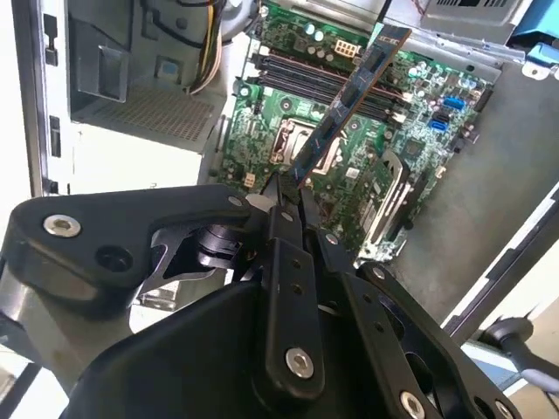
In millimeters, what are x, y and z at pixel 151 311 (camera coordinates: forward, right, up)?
(280, -104, -83)

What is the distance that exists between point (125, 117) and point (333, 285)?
0.207m

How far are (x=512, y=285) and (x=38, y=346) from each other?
0.313m

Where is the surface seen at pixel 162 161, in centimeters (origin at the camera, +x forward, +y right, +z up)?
(22.8, -7.6, 3.1)

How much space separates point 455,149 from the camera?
0.368 metres

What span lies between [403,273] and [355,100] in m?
0.336

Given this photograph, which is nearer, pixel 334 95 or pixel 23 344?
pixel 23 344

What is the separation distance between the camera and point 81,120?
0.703 feet

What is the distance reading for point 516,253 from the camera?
25.9 cm

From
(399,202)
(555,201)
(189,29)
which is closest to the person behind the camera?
(555,201)

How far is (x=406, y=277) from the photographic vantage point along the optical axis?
0.422 metres

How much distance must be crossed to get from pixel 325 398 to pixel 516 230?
287mm

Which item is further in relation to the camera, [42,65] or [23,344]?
[42,65]

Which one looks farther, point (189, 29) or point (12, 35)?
point (189, 29)

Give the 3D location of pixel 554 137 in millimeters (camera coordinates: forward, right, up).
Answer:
(269, 217, 56)

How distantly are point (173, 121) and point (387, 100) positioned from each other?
0.686ft

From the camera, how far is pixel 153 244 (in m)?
0.085

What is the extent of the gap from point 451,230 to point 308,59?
227 millimetres

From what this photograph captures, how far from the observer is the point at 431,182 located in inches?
15.71

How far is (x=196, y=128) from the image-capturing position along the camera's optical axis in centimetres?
26.0

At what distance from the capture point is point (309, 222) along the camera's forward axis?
0.129m

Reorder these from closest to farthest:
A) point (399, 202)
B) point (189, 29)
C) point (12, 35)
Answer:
point (12, 35) < point (189, 29) < point (399, 202)

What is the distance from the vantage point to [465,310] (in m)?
0.293
